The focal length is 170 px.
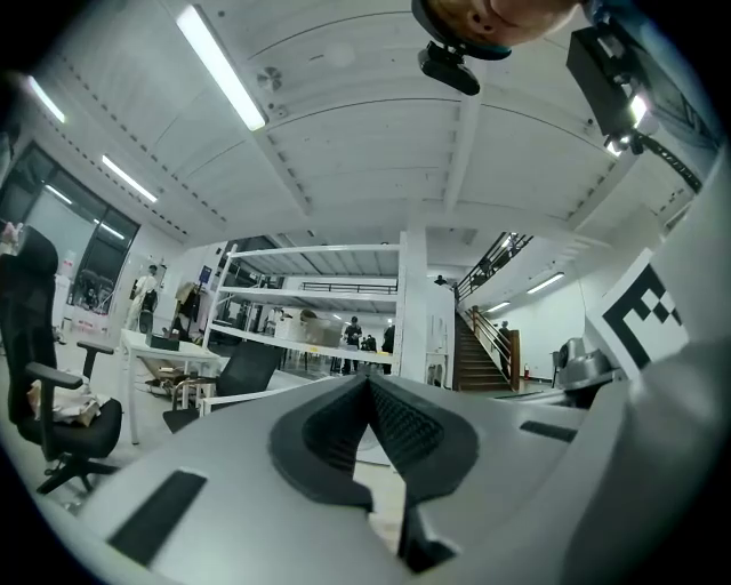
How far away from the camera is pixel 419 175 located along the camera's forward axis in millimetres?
1667

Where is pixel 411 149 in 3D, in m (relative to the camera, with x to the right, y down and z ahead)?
(0.451, -1.434, 1.383)

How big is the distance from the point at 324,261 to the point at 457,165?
1613 mm

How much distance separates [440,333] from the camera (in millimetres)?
3473

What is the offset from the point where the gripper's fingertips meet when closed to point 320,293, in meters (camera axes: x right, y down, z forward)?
(-0.365, -0.060, 1.211)

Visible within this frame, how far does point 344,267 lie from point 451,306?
2784mm

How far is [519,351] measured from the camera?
2851 millimetres

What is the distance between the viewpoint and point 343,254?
5.043 ft

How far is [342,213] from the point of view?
2.256 metres

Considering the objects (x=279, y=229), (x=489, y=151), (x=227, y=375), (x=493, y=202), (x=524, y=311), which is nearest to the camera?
(x=227, y=375)

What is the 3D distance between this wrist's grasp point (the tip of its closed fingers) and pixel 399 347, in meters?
1.042

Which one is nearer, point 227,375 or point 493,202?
point 227,375

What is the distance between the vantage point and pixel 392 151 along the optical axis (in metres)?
1.439

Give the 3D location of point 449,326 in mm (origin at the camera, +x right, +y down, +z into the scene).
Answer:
(1774, 689, 3439)

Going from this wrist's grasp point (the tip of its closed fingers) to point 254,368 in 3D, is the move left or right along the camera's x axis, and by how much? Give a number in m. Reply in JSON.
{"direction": "left", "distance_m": 0.751}

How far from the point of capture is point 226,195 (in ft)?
6.621

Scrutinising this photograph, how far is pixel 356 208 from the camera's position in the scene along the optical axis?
223.2cm

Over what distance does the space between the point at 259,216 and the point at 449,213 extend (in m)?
2.930

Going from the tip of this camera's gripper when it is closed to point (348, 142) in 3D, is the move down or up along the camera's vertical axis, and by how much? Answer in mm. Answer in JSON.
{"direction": "up", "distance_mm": 1557}

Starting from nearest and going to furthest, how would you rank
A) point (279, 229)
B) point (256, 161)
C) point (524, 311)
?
point (256, 161) < point (279, 229) < point (524, 311)

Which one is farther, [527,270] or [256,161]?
[527,270]

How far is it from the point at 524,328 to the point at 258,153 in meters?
6.080

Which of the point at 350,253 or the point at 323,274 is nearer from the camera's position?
the point at 350,253

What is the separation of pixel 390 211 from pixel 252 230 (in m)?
2.322

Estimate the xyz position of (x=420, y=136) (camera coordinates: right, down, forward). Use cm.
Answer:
(51.1, -147.2, 124.0)

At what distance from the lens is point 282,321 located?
5.230 ft

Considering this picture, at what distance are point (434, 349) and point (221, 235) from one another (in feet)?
16.271
